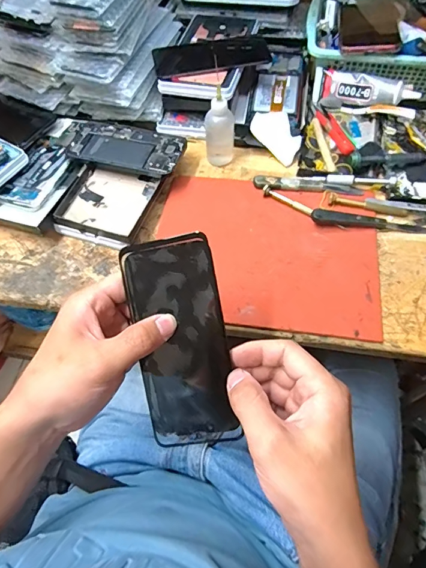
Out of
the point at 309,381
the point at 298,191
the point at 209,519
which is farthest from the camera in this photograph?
the point at 298,191

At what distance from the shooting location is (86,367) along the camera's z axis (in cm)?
26.4

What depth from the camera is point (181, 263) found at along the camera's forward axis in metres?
0.296

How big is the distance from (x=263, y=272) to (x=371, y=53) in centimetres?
32.0

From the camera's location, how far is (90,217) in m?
0.478

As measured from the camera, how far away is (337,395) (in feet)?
0.842

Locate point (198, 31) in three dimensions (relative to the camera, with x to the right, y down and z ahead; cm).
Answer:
(-2.1, -36.3, 57.2)

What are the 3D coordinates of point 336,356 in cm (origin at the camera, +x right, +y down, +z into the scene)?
(18.7, 11.0, 60.0)

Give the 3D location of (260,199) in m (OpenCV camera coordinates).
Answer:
(0.058, -0.105, 0.490)

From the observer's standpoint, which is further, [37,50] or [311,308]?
[37,50]

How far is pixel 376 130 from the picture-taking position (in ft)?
1.749

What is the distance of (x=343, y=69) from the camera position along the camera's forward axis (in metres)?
0.536

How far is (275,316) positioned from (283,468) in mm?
198

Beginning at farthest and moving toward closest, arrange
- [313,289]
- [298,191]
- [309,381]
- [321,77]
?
1. [321,77]
2. [298,191]
3. [313,289]
4. [309,381]

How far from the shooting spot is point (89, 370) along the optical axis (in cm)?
26.3

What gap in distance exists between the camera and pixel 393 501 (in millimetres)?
511

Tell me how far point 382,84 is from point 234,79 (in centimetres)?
19.3

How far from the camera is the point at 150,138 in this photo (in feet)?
1.676

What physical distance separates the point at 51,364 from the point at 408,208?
41.3cm

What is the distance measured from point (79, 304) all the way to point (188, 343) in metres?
0.085

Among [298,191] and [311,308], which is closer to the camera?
[311,308]

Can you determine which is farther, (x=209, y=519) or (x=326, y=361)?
(x=326, y=361)

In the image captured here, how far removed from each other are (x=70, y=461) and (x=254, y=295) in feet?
1.079
